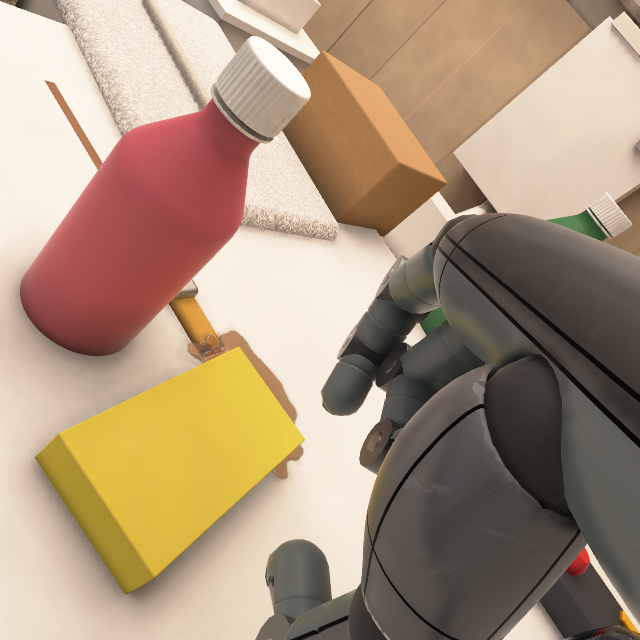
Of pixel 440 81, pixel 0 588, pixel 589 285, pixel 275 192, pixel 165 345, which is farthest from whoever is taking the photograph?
pixel 440 81

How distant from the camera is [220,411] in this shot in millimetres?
291

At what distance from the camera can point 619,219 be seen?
528 mm

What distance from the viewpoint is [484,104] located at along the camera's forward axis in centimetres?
192.8

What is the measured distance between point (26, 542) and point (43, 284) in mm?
115

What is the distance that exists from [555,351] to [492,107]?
206.2 cm

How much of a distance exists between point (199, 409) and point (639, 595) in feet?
0.786

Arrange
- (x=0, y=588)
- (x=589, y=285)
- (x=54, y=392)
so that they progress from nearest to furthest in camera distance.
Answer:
(x=589, y=285) → (x=0, y=588) → (x=54, y=392)

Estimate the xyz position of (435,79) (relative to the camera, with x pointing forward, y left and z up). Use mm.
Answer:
(2001, -425, 886)

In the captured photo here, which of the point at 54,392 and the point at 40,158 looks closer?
the point at 54,392

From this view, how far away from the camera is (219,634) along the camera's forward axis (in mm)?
245

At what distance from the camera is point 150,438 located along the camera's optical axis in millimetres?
250

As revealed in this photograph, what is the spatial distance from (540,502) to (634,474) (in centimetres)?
2.1

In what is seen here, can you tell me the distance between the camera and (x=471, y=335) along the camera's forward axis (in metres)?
0.113

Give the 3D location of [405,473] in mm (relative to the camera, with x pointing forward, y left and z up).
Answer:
(94, -15, -27)

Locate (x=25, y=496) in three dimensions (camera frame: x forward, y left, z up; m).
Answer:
(0.220, 0.119, -0.072)

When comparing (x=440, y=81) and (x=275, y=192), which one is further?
(x=440, y=81)

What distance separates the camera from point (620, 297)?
8.1cm

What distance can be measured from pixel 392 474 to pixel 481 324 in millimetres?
34

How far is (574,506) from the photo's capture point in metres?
0.074

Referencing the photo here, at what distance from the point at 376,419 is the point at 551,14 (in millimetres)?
1869

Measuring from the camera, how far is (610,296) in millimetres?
83
